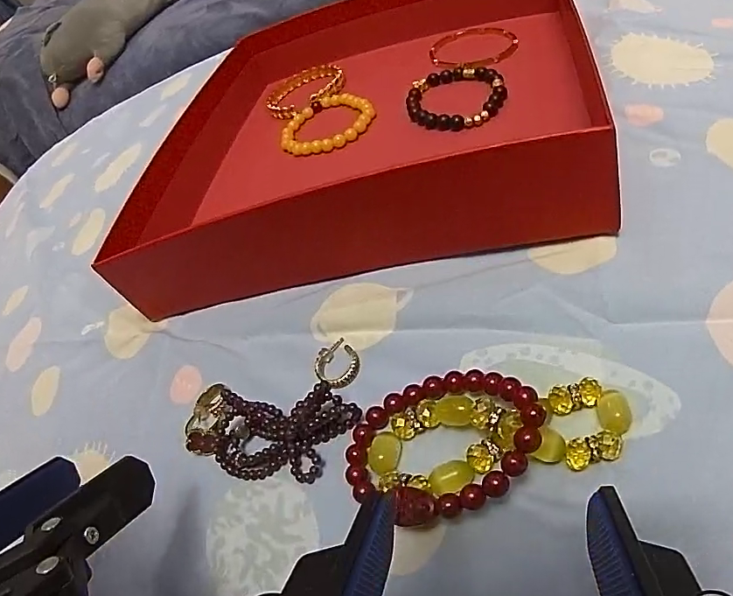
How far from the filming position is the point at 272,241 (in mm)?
220

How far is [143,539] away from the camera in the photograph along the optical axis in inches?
7.81

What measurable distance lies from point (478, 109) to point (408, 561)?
229 millimetres

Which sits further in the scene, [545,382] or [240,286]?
[240,286]

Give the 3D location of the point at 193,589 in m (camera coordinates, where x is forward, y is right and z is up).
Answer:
(0.175, -0.070, -0.103)

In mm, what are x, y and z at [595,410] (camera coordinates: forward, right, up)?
(154, 70, -34)

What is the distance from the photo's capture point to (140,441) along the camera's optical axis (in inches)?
9.14

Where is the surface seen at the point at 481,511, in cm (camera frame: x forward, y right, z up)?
(15.1, 3.3, -6.4)

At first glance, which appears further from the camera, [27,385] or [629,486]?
[27,385]

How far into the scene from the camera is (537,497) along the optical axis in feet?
0.48

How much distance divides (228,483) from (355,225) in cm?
11.0

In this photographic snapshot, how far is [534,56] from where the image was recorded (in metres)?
0.30

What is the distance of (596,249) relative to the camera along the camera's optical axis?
0.627 ft

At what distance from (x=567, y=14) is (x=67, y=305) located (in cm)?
37.2

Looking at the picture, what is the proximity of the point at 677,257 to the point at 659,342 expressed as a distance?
39mm

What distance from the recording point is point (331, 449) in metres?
0.19

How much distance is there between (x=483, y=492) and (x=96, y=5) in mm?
1368

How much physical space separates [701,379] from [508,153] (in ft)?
0.32

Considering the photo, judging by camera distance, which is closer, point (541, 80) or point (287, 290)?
point (287, 290)

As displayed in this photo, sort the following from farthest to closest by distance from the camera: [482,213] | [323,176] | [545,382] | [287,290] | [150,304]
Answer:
[323,176]
[150,304]
[287,290]
[482,213]
[545,382]

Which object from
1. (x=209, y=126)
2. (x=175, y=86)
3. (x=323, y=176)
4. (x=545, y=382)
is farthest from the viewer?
(x=175, y=86)

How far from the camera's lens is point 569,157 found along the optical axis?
168 millimetres

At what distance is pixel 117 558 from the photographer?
19.8 cm
